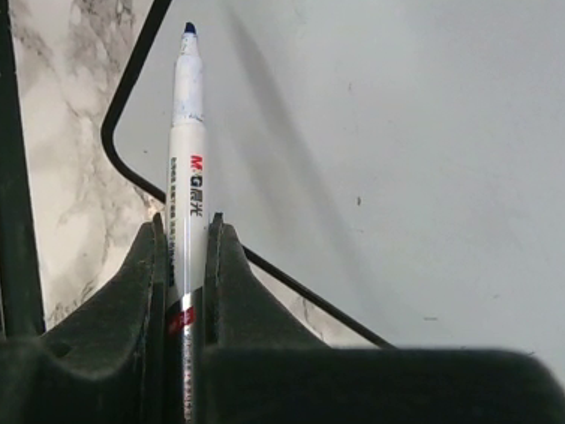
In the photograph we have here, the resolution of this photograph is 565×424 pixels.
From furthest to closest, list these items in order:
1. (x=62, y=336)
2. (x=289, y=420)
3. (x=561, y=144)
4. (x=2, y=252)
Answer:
(x=2, y=252), (x=561, y=144), (x=62, y=336), (x=289, y=420)

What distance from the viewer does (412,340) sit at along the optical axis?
26.4 cm

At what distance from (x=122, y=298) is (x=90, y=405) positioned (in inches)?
1.95

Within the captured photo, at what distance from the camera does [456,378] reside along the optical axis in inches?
1.32

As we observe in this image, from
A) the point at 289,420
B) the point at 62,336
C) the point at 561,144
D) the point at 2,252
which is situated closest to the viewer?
the point at 289,420

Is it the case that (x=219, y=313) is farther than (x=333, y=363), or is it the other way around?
(x=219, y=313)

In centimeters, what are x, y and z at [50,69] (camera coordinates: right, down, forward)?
(-14.2, -8.7, 34.2)

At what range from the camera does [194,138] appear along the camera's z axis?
13.8cm

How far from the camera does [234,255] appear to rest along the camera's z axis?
11.7 centimetres

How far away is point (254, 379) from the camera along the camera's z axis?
33 mm

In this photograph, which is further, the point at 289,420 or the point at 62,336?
the point at 62,336

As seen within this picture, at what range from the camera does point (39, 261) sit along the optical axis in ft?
1.091

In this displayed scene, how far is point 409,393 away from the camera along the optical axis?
0.033 m

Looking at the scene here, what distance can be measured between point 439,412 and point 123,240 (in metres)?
0.313

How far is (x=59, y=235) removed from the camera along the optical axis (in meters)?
0.333

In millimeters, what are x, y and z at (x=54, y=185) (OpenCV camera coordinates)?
(-135, -16, 336)

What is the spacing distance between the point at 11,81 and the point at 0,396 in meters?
0.369

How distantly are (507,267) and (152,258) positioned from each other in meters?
0.155

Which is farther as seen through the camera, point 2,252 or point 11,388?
point 2,252

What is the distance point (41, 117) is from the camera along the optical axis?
0.340m

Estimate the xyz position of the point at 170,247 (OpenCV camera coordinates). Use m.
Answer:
(-0.024, 0.007, 0.122)

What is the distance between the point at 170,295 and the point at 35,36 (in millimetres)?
308

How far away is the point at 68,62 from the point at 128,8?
0.049 m
